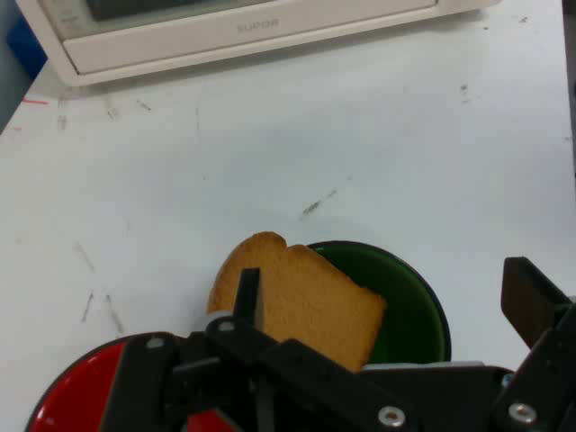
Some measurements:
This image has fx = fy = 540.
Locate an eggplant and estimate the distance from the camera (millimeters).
eggplant not visible
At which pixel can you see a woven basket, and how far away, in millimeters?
not in the image
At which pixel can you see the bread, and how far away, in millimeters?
x=301, y=301, 408 millimetres
